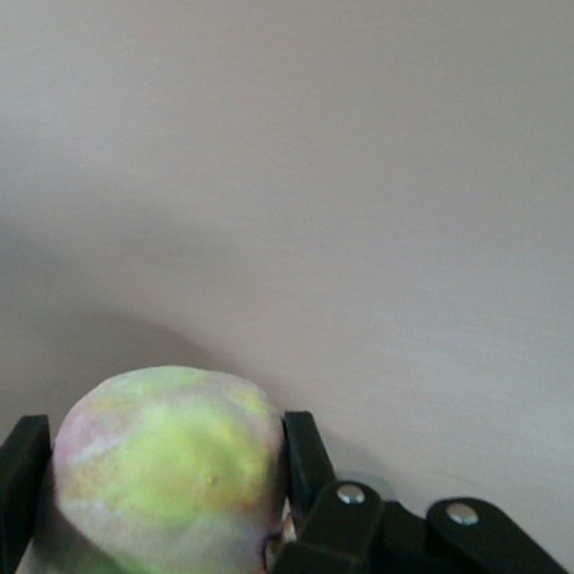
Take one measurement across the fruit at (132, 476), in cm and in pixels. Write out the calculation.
Real size ~ 5.6 cm
Endpoints: (47, 476), (282, 476)
Size in the image = 282 - 47 = 235 px
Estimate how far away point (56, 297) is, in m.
0.221
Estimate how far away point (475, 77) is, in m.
0.217
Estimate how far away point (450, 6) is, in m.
0.222
